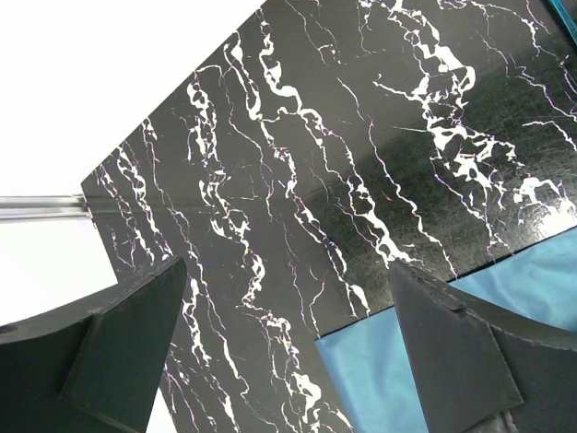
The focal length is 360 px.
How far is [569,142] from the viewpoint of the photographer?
11.21 inches

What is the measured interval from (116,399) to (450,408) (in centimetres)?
8.8

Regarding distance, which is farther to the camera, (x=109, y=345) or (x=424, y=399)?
(x=424, y=399)

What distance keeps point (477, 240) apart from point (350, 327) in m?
0.153

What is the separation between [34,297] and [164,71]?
360 mm

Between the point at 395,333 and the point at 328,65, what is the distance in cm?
28.3

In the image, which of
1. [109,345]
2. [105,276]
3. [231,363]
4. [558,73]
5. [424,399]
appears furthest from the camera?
[105,276]

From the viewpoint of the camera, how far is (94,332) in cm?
8.2

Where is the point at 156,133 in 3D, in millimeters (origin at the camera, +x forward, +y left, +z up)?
(499, 183, 116)

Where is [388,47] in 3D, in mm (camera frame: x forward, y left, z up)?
(348, -97, 164)

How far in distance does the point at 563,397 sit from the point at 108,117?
0.529m

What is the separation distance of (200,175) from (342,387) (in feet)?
1.000

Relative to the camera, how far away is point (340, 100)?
37.3 centimetres

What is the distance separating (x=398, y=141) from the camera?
0.347m

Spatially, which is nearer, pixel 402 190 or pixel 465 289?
pixel 465 289

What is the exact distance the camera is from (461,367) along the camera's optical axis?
0.088 m

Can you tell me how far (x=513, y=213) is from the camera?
305mm

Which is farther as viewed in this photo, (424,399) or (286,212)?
(286,212)

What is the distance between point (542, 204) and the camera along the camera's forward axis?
295 mm

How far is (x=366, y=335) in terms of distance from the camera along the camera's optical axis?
0.370 metres

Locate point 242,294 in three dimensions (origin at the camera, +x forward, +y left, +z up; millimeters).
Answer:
(442, 56, -96)

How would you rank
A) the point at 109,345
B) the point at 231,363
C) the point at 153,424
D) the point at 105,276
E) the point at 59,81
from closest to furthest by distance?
the point at 109,345 < the point at 59,81 < the point at 231,363 < the point at 153,424 < the point at 105,276

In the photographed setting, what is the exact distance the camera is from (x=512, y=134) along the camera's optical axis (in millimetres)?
303
